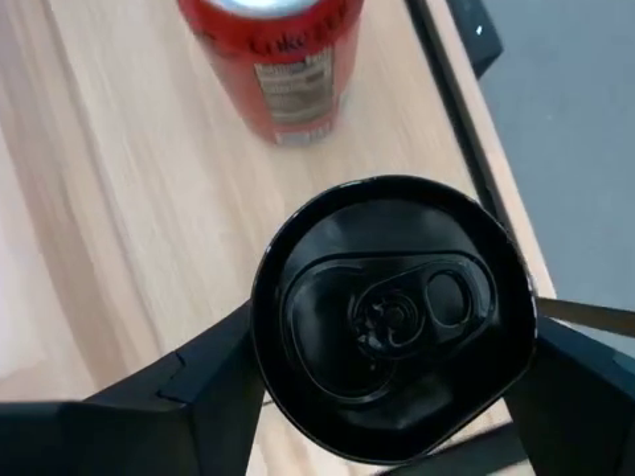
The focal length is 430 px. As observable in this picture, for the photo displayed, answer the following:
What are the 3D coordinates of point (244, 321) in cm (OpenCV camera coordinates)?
(-1.5, 1.7, 9.0)

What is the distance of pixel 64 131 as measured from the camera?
0.30 metres

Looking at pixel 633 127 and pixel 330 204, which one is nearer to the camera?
pixel 330 204

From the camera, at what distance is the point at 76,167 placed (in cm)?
29.8

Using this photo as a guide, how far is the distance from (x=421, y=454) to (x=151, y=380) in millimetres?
48

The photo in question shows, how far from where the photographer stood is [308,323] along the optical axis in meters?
0.08

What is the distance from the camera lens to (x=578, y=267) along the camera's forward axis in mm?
1118

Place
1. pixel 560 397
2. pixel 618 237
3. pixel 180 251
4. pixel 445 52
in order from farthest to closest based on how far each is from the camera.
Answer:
pixel 618 237
pixel 445 52
pixel 180 251
pixel 560 397

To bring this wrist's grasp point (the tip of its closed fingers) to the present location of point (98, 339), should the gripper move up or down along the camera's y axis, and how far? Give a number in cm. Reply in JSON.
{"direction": "down", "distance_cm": 4.8}

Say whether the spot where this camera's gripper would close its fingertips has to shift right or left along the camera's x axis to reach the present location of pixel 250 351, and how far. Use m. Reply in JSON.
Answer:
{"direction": "left", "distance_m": 0.030}

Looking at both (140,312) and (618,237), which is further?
(618,237)

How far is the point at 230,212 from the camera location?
9.77 inches

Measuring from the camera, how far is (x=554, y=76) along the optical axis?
1150mm

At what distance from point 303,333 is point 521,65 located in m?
1.31

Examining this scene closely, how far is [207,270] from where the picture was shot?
246 millimetres

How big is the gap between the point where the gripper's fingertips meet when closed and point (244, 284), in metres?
0.15

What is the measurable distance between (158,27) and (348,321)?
24.4 cm

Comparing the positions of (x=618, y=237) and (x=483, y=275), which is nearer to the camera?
(x=483, y=275)

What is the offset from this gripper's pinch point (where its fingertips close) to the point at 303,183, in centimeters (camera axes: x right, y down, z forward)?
(-2.5, -5.1, 14.1)

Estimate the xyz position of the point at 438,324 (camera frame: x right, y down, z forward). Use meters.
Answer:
(0.022, 0.016, 0.078)

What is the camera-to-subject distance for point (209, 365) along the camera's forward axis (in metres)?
0.07

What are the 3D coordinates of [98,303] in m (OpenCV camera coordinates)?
(-0.145, 0.044, 0.292)

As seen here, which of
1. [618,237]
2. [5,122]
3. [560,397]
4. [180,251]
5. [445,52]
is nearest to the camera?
[560,397]

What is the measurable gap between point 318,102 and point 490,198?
14.0 cm

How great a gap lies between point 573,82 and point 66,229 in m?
1.30

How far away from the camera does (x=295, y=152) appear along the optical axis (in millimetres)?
250

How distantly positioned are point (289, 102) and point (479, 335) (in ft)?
0.42
